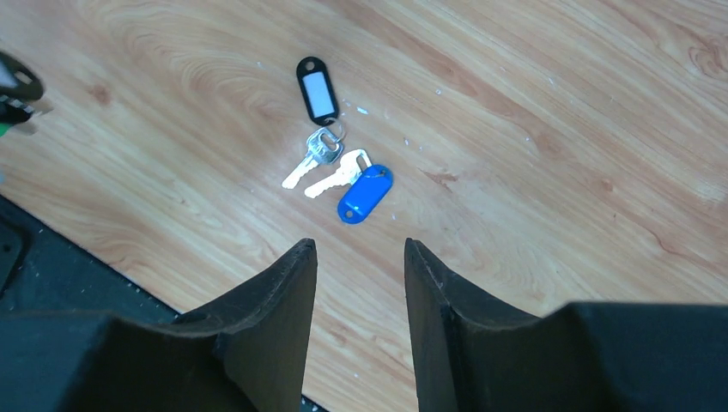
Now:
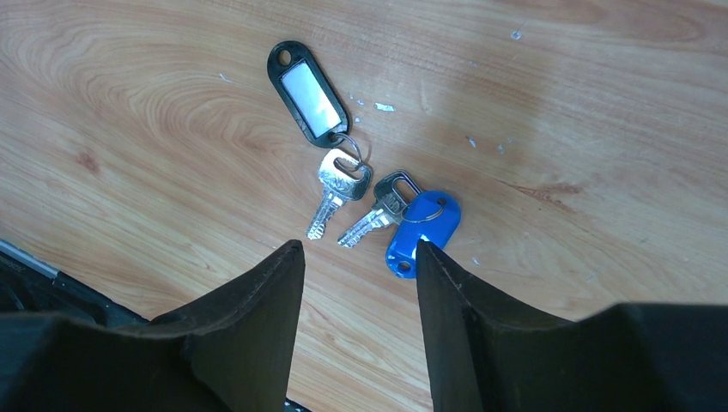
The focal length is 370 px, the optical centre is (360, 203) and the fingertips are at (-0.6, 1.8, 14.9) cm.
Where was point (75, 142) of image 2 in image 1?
[97, 75]
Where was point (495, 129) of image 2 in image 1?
[420, 137]
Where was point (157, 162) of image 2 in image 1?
[174, 109]
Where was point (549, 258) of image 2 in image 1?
[435, 219]
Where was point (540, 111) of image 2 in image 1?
[443, 132]
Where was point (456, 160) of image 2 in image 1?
[395, 150]
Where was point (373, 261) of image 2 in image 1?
[326, 209]
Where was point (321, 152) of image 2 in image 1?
[313, 128]
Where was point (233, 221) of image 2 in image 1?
[224, 165]
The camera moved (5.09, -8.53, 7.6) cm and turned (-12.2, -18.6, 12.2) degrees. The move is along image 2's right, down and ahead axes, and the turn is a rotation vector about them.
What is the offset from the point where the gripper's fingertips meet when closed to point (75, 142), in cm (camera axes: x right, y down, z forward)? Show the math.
Match in image 1: (97, 75)
Lens distortion: small
With the camera's turn undone = (97, 75) rotated by (12.2, 18.6, -12.2) degrees = (210, 53)
Parallax in x = 210 − 75 = 135 px
Pixels from centre = 210 − 360 = -150 px
Depth = (focal length × move right − pixels from centre × move ahead) / parallax = (370 × 5.09 − (-150) × 7.6) / 135 = (1883.3 − (-1140)) / 135 = 3023.3 / 135 = 22.4 cm
Right of the camera ≈ -17.5 cm
Down from the camera ≈ -3.8 cm
Offset = (right, down, depth) − fingertips = (-17.5, -3.8, 22.4) − (-0.6, 1.8, 14.9) = (-16.9, -5.6, 7.5) cm
Would the fingertips close on that exact spot? no
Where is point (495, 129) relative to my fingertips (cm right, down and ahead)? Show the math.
Match in image 1: (420, 137)
Lens distortion: small
With the camera's turn undone = (420, 137) rotated by (12.2, 18.6, -12.2) degrees = (536, 10)
Parallax in y = 10 − 129 = -119 px
Pixels from centre = 10 − 203 = -193 px
Depth = (focal length × move down − pixels from centre × move ahead) / parallax = (370 × (-8.53) − (-193) × 7.6) / (-119) = (-3156.1 − (-1466.8)) / (-119) = -1689.3 / (-119) = 14.2 cm
Right of the camera = (x − centre x) × depth / focal length = (495 − 360) × 14.2 / 370 = 5.2 cm
Down from the camera = (y − centre y) × depth / focal length = (129 − 203) × 14.2 / 370 = -2.8 cm
Offset = (right, down, depth) − fingertips = (5.2, -2.8, 14.2) − (-0.6, 1.8, 14.9) = (5.8, -4.6, -0.7) cm
Would the fingertips close on that exact spot? no
